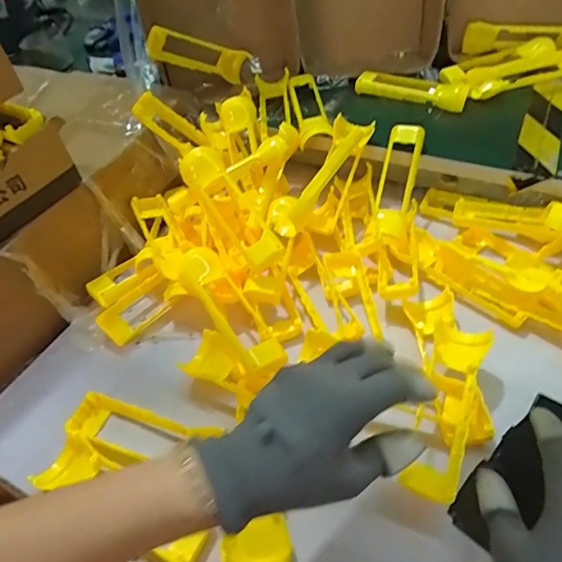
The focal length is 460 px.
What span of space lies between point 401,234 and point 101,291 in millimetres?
364

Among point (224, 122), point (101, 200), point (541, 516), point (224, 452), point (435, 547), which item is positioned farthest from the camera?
point (224, 122)

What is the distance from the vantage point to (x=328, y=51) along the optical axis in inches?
30.58

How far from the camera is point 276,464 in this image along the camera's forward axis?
0.255 metres

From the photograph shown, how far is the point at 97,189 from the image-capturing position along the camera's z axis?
1.842 ft

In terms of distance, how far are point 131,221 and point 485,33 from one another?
619 millimetres

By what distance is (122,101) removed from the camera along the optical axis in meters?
0.692

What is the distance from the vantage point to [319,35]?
75.9 centimetres

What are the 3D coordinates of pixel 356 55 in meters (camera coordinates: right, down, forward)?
(0.129, -0.385, 0.786)

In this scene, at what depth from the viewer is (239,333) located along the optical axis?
51.8 centimetres

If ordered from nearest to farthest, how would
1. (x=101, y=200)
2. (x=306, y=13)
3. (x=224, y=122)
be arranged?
1. (x=101, y=200)
2. (x=224, y=122)
3. (x=306, y=13)

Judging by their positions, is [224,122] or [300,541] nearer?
[300,541]

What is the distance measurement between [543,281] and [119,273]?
0.482 m

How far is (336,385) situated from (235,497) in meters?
0.084

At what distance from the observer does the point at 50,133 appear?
1.629ft

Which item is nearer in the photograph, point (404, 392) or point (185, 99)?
point (404, 392)

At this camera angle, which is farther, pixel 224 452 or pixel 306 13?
pixel 306 13

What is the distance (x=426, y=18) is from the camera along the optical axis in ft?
2.508

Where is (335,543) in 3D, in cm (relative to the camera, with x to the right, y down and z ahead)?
(4.3, 20.8, 36.4)

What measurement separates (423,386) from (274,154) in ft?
1.256

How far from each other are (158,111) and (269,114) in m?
0.169

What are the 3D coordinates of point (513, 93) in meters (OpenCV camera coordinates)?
(0.334, -0.269, 0.663)

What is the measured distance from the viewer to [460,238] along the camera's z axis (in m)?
0.571
